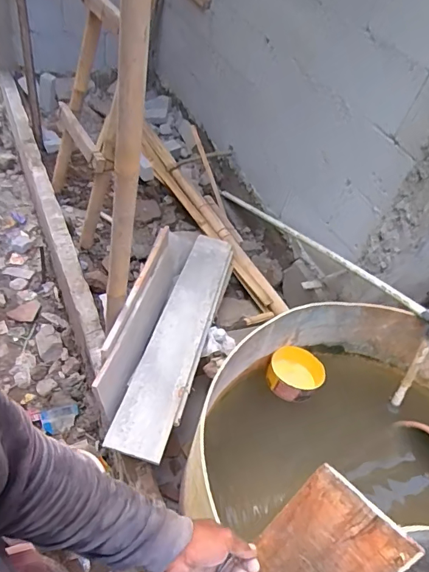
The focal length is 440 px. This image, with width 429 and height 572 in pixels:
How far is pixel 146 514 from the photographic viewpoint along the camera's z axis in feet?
1.608

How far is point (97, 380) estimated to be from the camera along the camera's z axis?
117.2cm

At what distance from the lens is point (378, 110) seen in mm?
1727

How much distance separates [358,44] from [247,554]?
1.746 m

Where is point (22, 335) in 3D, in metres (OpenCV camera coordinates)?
(-0.825, 0.217, 1.763)

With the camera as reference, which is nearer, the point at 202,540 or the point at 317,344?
the point at 202,540

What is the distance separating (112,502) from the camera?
0.467 m

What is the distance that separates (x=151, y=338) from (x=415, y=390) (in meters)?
0.956

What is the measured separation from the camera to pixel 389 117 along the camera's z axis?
5.516 feet

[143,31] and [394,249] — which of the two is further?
[394,249]

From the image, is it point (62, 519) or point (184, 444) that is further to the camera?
point (184, 444)

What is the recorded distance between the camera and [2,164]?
2513mm

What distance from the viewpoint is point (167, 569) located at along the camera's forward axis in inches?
19.62

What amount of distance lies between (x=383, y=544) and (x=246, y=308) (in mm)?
1387

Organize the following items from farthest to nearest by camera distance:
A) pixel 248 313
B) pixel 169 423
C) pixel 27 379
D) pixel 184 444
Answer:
pixel 248 313
pixel 27 379
pixel 184 444
pixel 169 423

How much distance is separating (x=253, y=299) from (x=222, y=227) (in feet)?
1.485

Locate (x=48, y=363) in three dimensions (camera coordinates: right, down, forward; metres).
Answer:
(-0.678, 0.321, 1.681)

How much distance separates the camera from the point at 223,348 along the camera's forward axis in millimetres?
1541

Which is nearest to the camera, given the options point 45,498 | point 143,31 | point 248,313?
point 45,498

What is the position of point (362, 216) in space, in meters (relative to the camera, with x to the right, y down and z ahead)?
(0.545, -0.243, 1.786)

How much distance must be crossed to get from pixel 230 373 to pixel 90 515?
33.61 inches

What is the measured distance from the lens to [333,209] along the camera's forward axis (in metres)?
1.898

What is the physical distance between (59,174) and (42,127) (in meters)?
0.430
